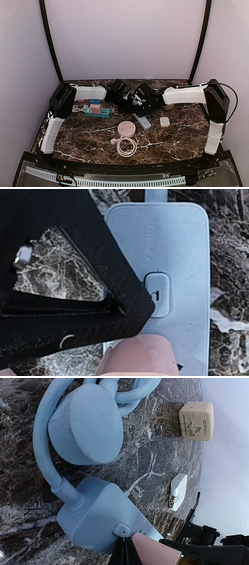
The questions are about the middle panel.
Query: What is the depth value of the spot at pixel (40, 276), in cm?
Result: around 15.1 cm
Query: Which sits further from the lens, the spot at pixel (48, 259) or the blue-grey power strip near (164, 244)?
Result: the spot at pixel (48, 259)
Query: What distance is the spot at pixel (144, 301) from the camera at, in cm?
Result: around 10.6 cm
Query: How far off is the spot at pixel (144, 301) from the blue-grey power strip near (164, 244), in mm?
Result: around 26 mm
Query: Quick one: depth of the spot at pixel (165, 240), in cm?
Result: around 11.7 cm
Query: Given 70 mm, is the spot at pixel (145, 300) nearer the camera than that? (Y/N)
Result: N
